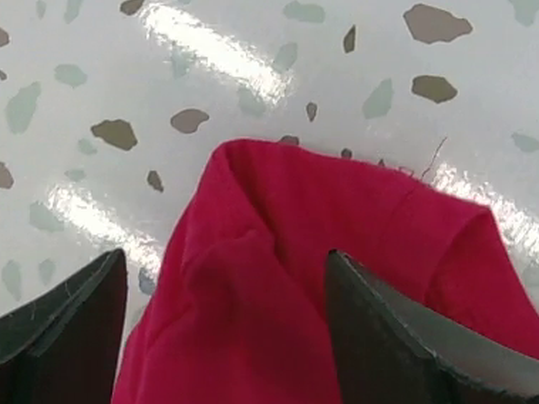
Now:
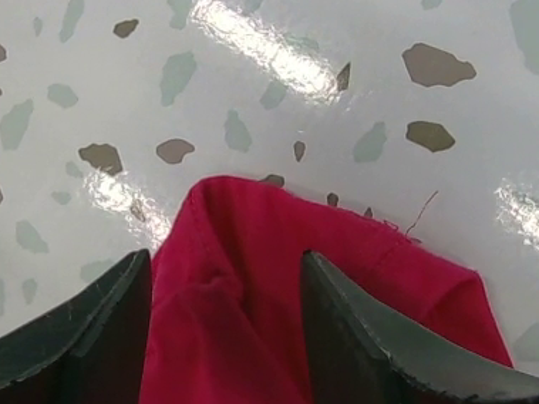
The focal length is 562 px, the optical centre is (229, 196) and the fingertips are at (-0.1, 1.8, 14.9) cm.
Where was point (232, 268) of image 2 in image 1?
[262, 221]
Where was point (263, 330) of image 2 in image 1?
[295, 276]
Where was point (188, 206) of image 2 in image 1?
[211, 169]
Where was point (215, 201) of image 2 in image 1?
[237, 163]
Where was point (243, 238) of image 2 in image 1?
[267, 197]
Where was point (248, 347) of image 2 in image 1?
[282, 292]
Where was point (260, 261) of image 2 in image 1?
[287, 212]
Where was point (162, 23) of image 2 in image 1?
out of view
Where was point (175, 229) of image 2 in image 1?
[200, 191]
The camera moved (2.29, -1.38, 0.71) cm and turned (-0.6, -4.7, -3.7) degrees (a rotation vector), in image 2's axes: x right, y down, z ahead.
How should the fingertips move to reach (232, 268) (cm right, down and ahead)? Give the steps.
In image 1: (262, 221)
Lens distortion: small
Without the rotation = (262, 221) rotated by (0.6, 4.7, 3.7) degrees = (307, 219)
Shift in x = 307 - 232 = 75 px
Pixels from centre = 307 - 229 = 78 px
Depth = (focal length · move right - pixels from centre · move ahead) / shift = (562 · 2.29 - 78 · 0.71) / 75 = (1286.98 - 55.38) / 75 = 1231.6 / 75 = 16.4 cm
Right of the camera = (x - centre x) · depth / focal length = (232 - 229) · 16.4 / 562 = 0.1 cm
Down from the camera = (y - centre y) · depth / focal length = (268 - 196) · 16.4 / 562 = 2.1 cm
From the fingertips = (right, down, depth) - fingertips = (0.1, 2.1, 16.4) - (-0.1, 1.8, 14.9) = (0.2, 0.3, 1.5) cm
Is that point where the fingertips would close? maybe
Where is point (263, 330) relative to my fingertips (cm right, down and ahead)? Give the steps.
In image 1: (295, 276)
Lens distortion: small
Without the rotation = (295, 276) rotated by (0.6, 4.7, 3.7) degrees = (337, 277)
Shift in x = 337 - 263 = 74 px
Pixels from centre = 337 - 229 = 108 px
Depth = (focal length · move right - pixels from centre · move ahead) / shift = (562 · 2.29 - 108 · 0.71) / 74 = (1286.98 - 76.68) / 74 = 1210.3 / 74 = 16.4 cm
Right of the camera = (x - centre x) · depth / focal length = (263 - 229) · 16.4 / 562 = 1.0 cm
Down from the camera = (y - centre y) · depth / focal length = (330 - 196) · 16.4 / 562 = 3.9 cm
From the fingertips = (right, down, depth) - fingertips = (1.0, 3.9, 16.4) - (-0.1, 1.8, 14.9) = (1.1, 2.1, 1.5) cm
Is that point where the fingertips would close? no
